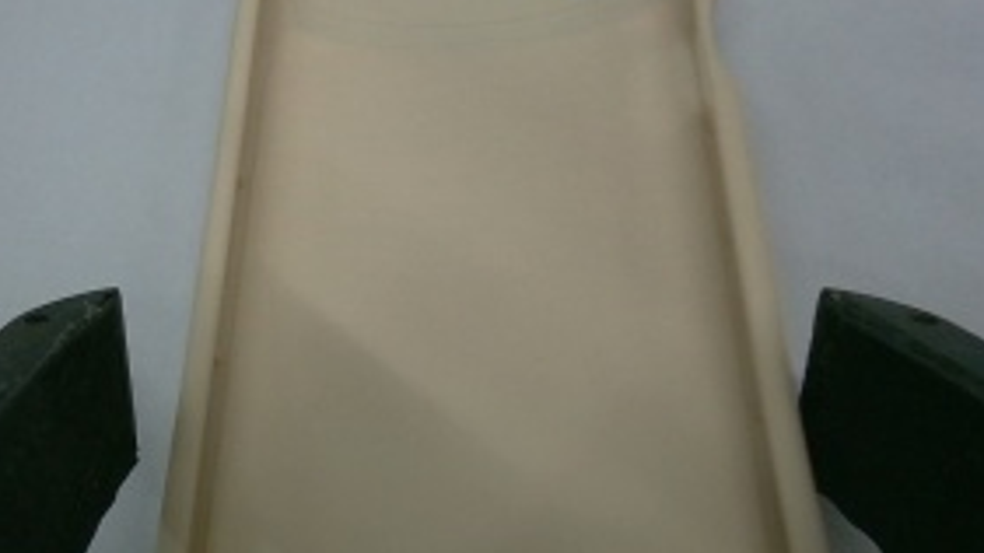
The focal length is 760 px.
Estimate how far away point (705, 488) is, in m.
0.087
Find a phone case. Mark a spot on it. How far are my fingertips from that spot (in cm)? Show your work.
Where the fingertips would meet: pixel (454, 316), depth ≈ 11.2 cm
Phone case: pixel (495, 288), depth ≈ 10.0 cm
Ahead = object depth − fingertip depth = 10.0 − 11.2 = -1.2 cm
Right of the fingertips ≈ 0.4 cm
Down from the fingertips ≈ -0.4 cm
Distance = √(ahead² + right² + down²) = √((-1.2)² + 0.4² + (-0.4)²) = 1.3 cm
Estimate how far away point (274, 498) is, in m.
0.093
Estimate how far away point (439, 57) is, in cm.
12.5
